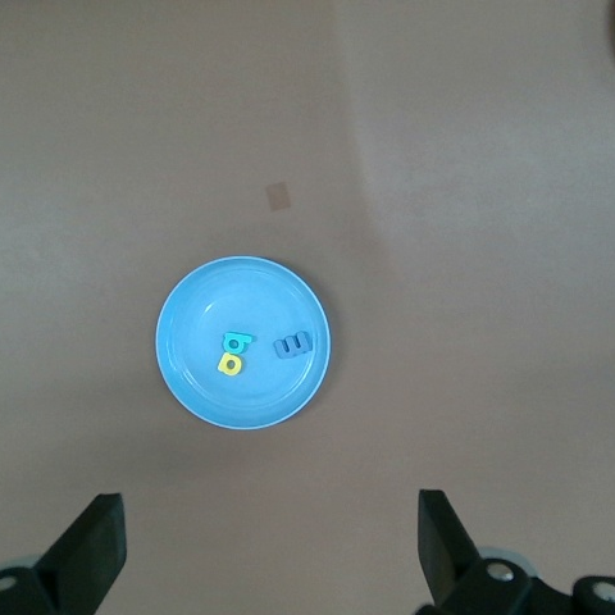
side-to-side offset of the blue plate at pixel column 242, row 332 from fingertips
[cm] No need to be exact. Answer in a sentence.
The lateral move that lines the hand up with the blue plate at pixel column 242, row 332 is 6 cm to the left.
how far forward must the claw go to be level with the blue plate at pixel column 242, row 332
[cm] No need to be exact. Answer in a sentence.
For the fingertips to be even with the blue plate at pixel column 242, row 332, the arm must advance 42 cm.
